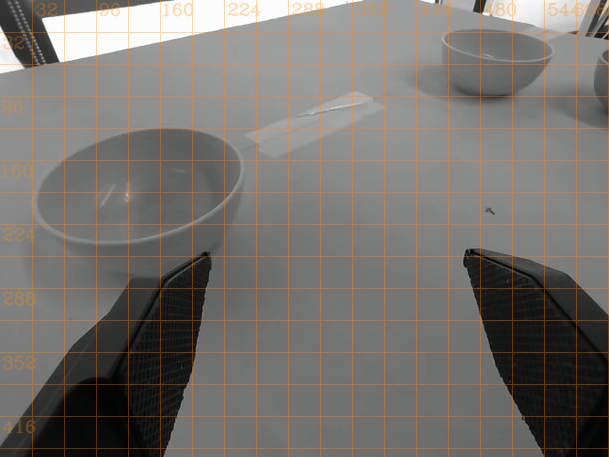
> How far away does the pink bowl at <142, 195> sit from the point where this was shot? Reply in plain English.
Looks like 309 millimeters.
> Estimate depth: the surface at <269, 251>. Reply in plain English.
Around 276 millimeters.
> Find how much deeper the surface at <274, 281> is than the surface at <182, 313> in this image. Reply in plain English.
By about 174 millimeters.
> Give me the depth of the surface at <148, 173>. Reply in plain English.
The surface at <148, 173> sits about 316 millimeters away.
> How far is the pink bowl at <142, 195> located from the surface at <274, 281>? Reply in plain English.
I get 141 millimeters.
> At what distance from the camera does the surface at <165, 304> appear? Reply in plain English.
Around 73 millimeters.
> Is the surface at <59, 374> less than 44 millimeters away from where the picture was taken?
No.
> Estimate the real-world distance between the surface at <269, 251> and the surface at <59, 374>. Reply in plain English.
Roughly 219 millimeters in a straight line.
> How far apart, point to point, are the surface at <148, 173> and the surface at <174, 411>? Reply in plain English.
I'd say 276 millimeters.
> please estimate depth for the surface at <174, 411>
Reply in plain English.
I'd say 76 millimeters.
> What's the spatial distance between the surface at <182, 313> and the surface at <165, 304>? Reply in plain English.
About 9 millimeters, straight-line.
